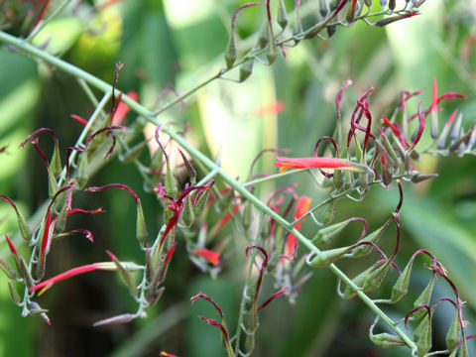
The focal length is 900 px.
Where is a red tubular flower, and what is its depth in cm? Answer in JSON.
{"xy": [313, 164], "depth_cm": 26.0}
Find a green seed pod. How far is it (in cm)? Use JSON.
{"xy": [368, 279], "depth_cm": 26.3}
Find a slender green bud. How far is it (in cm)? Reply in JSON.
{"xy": [141, 225], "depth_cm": 27.1}
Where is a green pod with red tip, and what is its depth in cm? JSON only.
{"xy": [424, 297], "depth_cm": 26.4}
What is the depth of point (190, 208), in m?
0.26
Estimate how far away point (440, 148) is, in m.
0.32
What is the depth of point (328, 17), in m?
0.28
